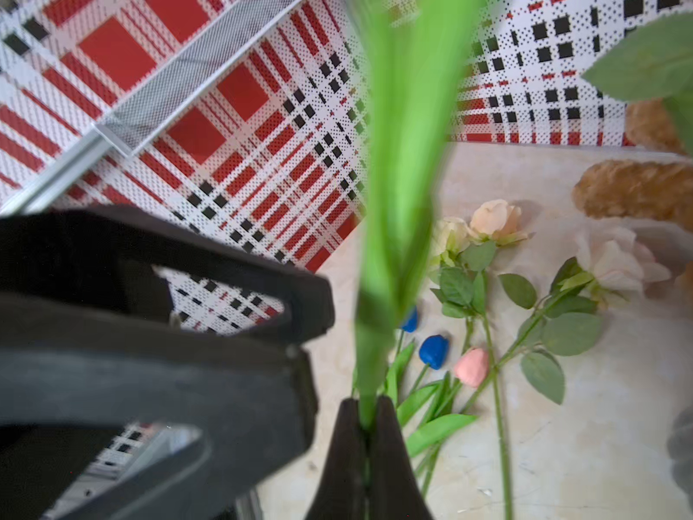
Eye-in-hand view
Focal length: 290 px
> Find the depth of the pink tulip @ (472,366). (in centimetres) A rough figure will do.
33 centimetres
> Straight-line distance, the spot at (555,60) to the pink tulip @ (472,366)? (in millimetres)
449 millimetres
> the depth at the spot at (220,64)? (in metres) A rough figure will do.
0.50 metres
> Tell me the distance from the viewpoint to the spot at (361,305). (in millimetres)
78 millimetres
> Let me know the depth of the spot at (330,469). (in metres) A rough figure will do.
0.07 metres
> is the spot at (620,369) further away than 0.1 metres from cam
Yes
